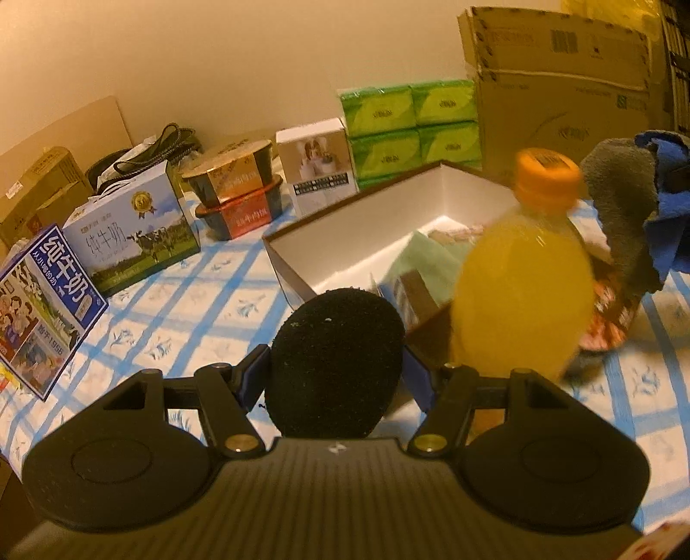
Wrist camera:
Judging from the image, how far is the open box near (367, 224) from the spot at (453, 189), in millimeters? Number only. 179
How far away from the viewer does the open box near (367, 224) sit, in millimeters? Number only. 497
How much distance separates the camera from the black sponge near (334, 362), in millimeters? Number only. 137
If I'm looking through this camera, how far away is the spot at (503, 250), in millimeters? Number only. 137
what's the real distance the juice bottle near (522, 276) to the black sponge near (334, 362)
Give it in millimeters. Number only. 94
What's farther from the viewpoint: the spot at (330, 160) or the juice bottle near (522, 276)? spot at (330, 160)
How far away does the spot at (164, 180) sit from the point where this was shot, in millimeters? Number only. 565
